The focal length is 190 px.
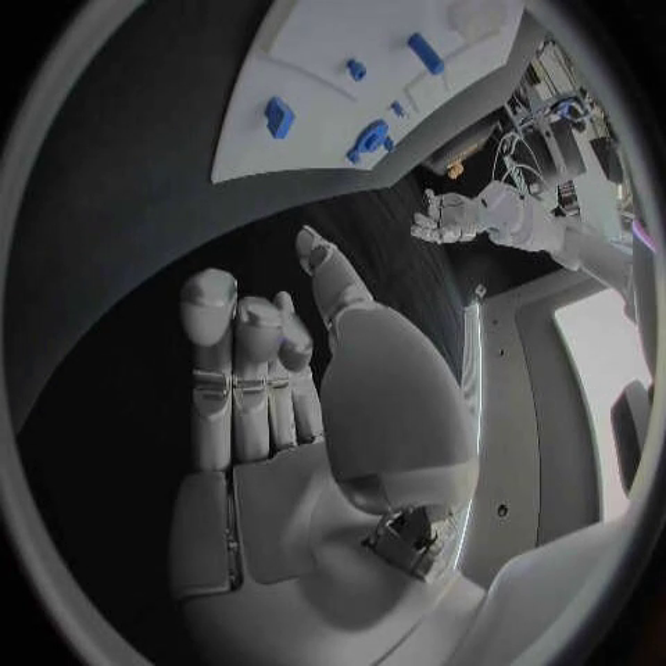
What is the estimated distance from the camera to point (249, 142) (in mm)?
132

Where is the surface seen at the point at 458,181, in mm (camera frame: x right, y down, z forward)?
(1894, -1761, 1972)

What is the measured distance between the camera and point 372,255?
106.8 cm

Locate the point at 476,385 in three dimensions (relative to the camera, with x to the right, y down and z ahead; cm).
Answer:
(159.7, 44.7, 160.3)

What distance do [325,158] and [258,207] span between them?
11.9 centimetres

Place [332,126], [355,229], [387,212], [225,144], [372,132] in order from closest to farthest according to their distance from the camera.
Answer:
[225,144] < [332,126] < [372,132] < [355,229] < [387,212]

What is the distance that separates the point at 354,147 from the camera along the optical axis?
0.812 ft

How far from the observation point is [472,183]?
6.072 feet

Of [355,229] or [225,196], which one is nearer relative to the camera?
[225,196]

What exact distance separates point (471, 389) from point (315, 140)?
86.79 inches

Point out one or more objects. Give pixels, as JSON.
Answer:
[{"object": "board", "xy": [321, 42]}]

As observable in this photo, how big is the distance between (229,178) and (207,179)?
0.078 ft

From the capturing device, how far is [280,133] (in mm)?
117

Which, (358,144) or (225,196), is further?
(358,144)

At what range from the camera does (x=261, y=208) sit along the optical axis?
264mm

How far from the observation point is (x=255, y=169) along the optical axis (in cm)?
17.3

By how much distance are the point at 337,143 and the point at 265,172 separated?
114 mm

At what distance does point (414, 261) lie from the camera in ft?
4.83
